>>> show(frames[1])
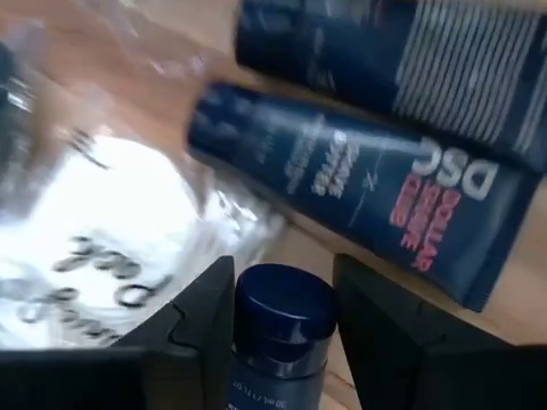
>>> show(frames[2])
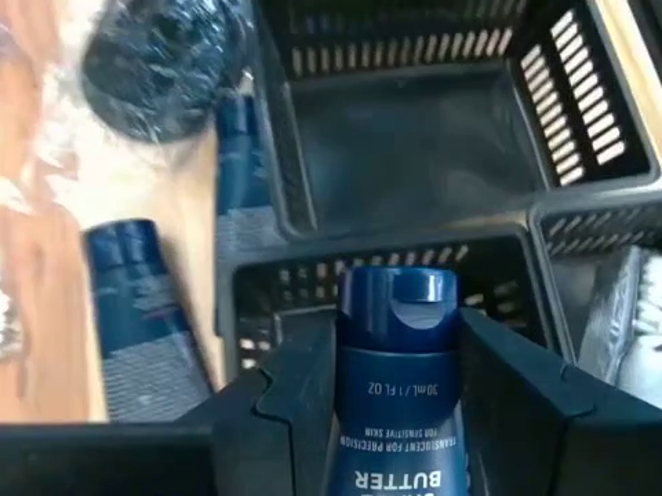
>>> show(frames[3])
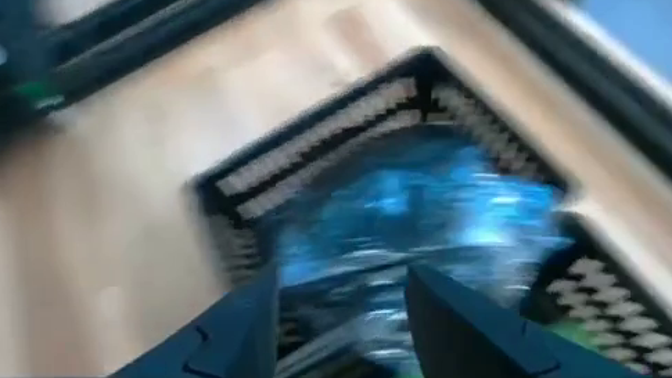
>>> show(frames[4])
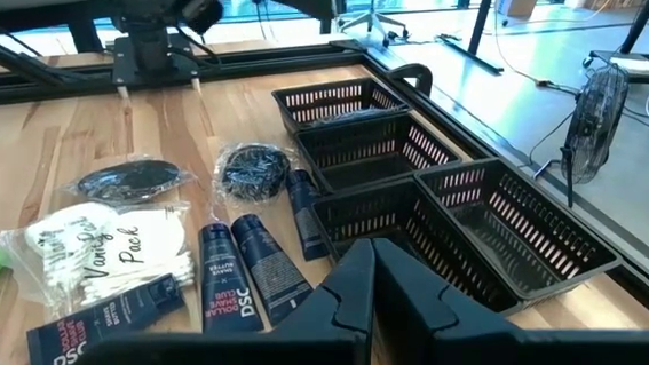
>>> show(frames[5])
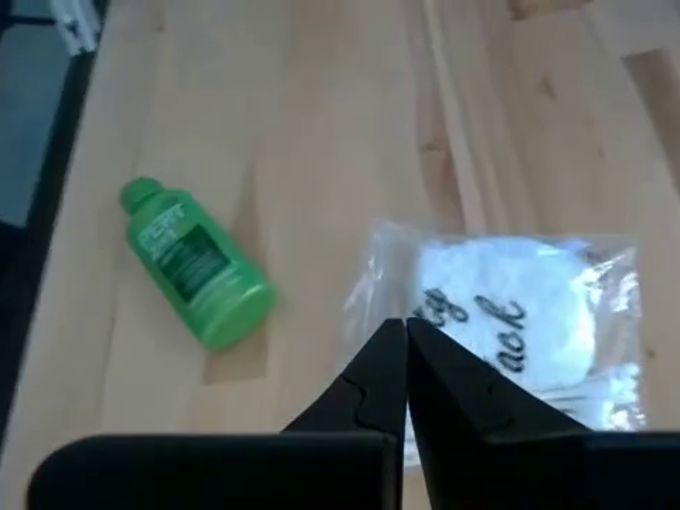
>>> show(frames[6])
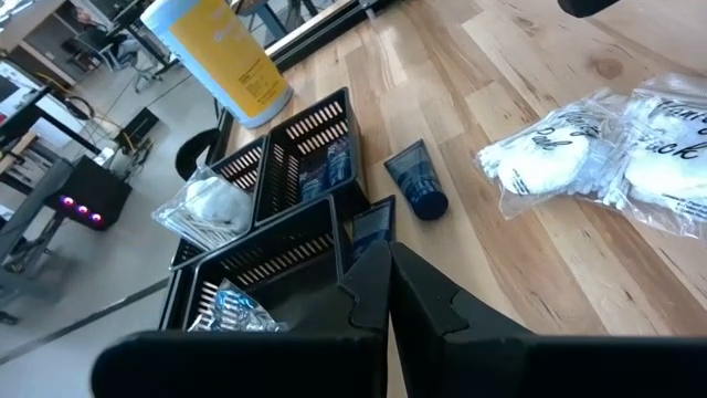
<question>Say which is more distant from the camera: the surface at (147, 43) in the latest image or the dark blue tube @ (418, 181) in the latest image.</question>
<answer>The surface at (147, 43) in the latest image</answer>
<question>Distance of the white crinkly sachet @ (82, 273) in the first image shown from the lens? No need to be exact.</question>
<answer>0.12 metres</answer>
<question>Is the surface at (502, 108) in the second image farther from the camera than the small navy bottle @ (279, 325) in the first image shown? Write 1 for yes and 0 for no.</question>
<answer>1</answer>
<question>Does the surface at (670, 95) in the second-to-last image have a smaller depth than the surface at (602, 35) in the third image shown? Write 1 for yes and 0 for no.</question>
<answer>1</answer>
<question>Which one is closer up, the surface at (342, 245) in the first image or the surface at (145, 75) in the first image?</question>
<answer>The surface at (342, 245) in the first image</answer>
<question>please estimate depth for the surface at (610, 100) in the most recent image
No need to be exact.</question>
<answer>0.27 metres</answer>
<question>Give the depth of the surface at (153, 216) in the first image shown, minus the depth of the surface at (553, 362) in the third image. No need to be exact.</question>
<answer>0.06 metres</answer>
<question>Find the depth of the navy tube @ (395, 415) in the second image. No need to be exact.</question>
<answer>0.09 metres</answer>
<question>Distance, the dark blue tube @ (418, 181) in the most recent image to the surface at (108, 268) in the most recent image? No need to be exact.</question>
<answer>3.11 metres</answer>
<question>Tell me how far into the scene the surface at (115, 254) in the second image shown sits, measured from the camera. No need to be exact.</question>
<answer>0.18 metres</answer>
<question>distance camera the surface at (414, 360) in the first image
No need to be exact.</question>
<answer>0.06 metres</answer>
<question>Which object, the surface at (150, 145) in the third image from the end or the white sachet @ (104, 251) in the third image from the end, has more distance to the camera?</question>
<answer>The surface at (150, 145) in the third image from the end</answer>
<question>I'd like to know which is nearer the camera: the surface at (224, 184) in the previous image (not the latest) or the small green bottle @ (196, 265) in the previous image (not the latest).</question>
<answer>The small green bottle @ (196, 265) in the previous image (not the latest)</answer>
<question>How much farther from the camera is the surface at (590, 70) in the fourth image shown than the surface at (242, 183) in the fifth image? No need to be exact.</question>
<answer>2.69 metres</answer>
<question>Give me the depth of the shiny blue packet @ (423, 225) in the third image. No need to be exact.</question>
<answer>0.19 metres</answer>
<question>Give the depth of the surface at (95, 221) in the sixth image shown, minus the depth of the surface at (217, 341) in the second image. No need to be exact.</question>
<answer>2.89 metres</answer>
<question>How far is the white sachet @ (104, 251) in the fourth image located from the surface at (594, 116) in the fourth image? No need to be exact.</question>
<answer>1.88 metres</answer>
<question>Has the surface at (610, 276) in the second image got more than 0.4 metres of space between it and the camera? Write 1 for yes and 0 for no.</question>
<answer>0</answer>
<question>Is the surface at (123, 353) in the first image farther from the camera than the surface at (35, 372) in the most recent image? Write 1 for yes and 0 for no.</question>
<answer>0</answer>
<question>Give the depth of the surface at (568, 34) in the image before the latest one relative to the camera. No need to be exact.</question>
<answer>0.23 metres</answer>
